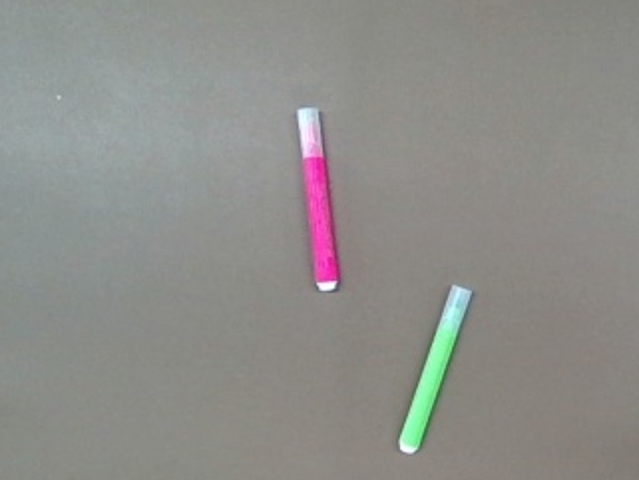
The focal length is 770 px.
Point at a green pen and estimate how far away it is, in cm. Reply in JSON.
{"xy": [456, 303], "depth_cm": 57.6}
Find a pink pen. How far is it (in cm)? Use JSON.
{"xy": [311, 122], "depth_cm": 56.0}
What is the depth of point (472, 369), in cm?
58.9
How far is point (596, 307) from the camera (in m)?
0.583
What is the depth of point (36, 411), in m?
0.595
